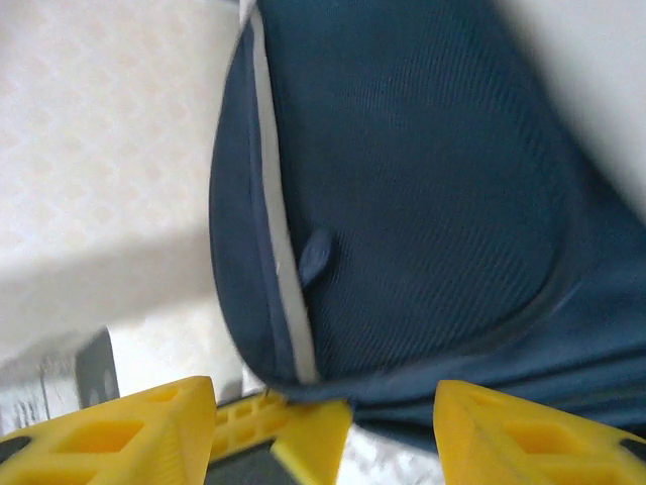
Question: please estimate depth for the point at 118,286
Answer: About 60.2 cm.

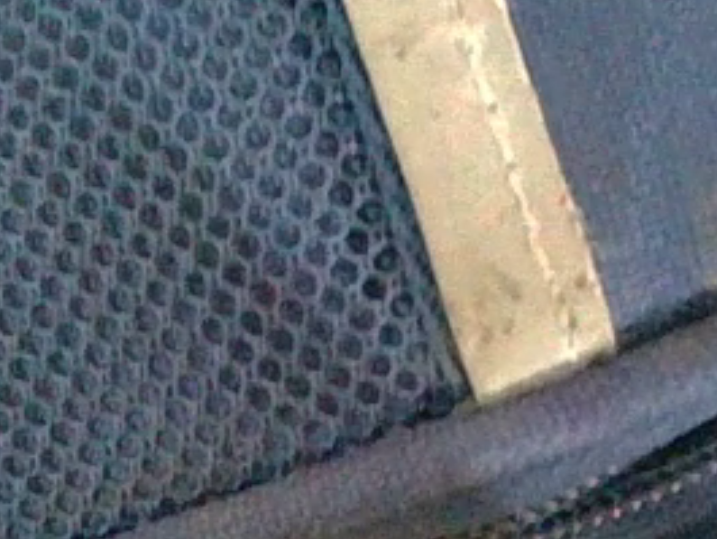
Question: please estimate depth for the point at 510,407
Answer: About 7.4 cm.

